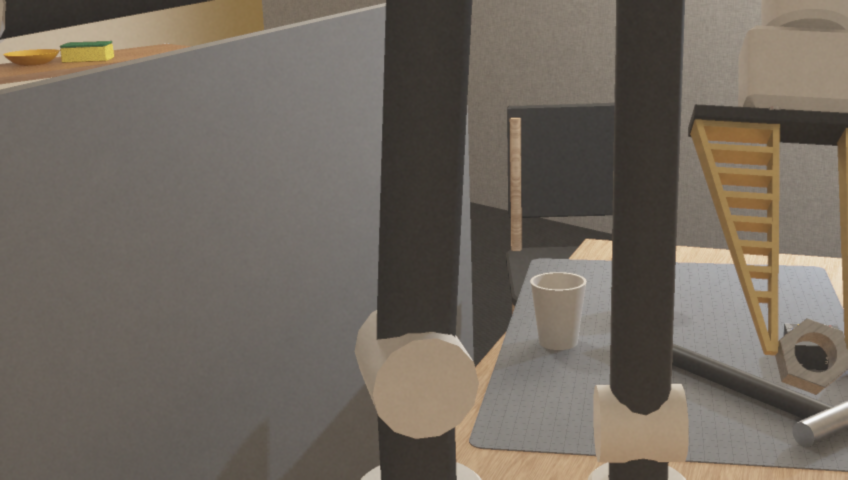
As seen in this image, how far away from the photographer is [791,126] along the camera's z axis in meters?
0.490

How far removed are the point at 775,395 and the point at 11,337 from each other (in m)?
0.788

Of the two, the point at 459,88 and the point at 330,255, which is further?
the point at 330,255

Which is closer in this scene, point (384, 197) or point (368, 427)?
point (384, 197)

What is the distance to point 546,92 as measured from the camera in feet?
15.702

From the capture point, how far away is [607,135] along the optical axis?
289.3 cm

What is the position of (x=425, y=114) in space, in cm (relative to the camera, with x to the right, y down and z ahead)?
(0.1, -10.1, 88.6)

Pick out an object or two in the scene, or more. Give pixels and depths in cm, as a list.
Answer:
- cup [558,308]: 137.7 cm

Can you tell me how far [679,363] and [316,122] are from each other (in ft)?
1.741

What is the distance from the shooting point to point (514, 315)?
1.524m

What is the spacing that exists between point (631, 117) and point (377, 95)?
696mm

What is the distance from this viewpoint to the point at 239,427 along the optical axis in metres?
1.255

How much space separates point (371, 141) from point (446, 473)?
652mm

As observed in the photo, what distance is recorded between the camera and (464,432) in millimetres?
1195

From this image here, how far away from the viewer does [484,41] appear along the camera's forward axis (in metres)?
4.984

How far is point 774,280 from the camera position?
46.6 cm

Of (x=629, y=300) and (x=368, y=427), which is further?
(x=368, y=427)

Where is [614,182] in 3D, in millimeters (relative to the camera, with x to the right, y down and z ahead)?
(160, -48, 927)
